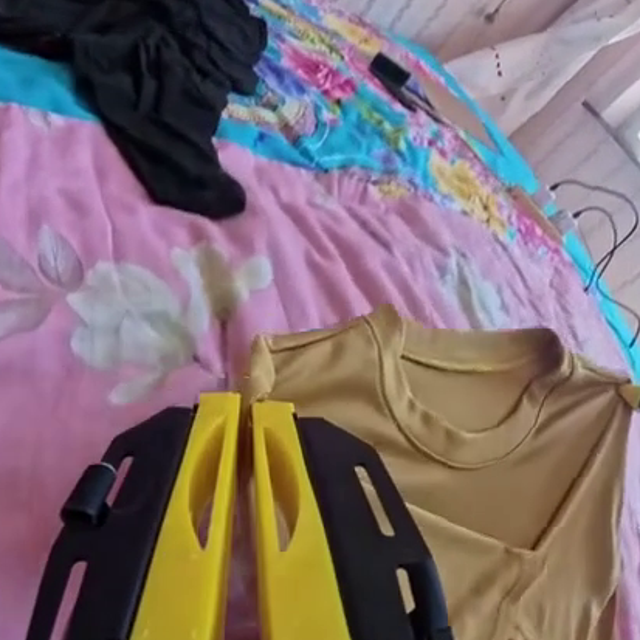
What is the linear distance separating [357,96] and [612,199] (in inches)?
51.84

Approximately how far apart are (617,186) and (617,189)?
1.4 centimetres

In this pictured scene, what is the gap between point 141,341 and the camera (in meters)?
0.238

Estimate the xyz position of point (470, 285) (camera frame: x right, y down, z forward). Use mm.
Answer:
(174, -42, 497)

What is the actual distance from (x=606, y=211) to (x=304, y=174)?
5.139 feet

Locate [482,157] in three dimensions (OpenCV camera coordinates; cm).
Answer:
(38.7, -38.9, 98.2)

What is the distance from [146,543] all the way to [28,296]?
19.8 cm

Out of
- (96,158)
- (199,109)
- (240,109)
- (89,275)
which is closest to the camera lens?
(89,275)

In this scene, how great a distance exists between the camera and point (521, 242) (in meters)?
0.825

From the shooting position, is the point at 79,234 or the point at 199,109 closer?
the point at 79,234

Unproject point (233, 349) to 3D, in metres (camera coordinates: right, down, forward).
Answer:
(-0.055, 0.018, 0.274)

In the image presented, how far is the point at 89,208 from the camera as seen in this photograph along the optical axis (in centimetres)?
26.6

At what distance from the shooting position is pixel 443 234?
54.9 centimetres

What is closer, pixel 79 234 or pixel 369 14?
pixel 79 234

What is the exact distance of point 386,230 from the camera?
47.3cm

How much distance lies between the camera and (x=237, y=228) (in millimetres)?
328

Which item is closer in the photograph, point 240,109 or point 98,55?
point 98,55

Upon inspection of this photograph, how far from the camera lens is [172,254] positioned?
28.4cm

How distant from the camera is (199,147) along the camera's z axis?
35.3 cm

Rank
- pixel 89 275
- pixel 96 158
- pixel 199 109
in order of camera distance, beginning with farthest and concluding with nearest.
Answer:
1. pixel 199 109
2. pixel 96 158
3. pixel 89 275

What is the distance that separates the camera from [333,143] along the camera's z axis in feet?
1.833

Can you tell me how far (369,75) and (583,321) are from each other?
0.627 metres

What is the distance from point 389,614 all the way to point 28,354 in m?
0.211
